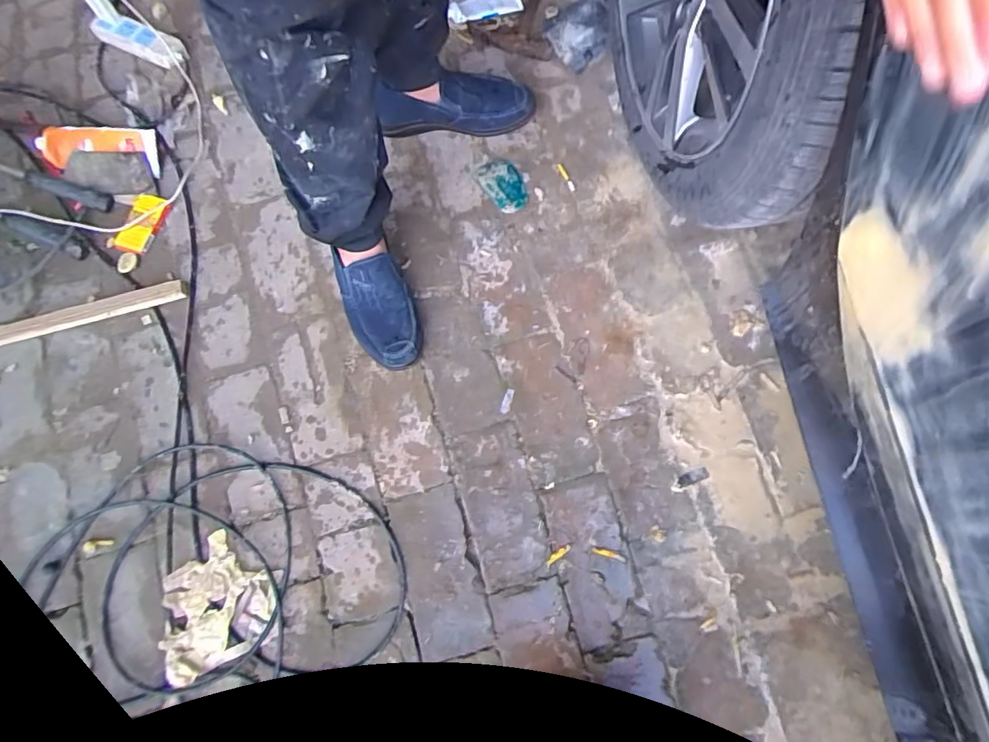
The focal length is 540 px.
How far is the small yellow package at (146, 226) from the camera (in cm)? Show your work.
Edge pixels: (156, 195), (124, 252)
True span ≈ 11.2 cm
Span in pixels = sqrt((156 - 124)^2 + (252 - 195)^2) = 65 px
Distance from the camera = focal length * true span / span in pixels = 540 * 11.2 / 65 = 93.0 cm
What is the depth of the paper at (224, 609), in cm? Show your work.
Edge pixels: (165, 683), (271, 581)
True span ≈ 20.7 cm
Span in pixels = sqrt((271 - 165)^2 + (683 - 581)^2) = 147 px
Distance from the camera = focal length * true span / span in pixels = 540 * 20.7 / 147 = 76.0 cm
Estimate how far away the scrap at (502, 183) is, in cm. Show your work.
Edge pixels: (486, 162), (523, 209)
True span ≈ 10.3 cm
Span in pixels = sqrt((523 - 486)^2 + (209 - 162)^2) = 60 px
Distance from the camera = focal length * true span / span in pixels = 540 * 10.3 / 60 = 92.7 cm
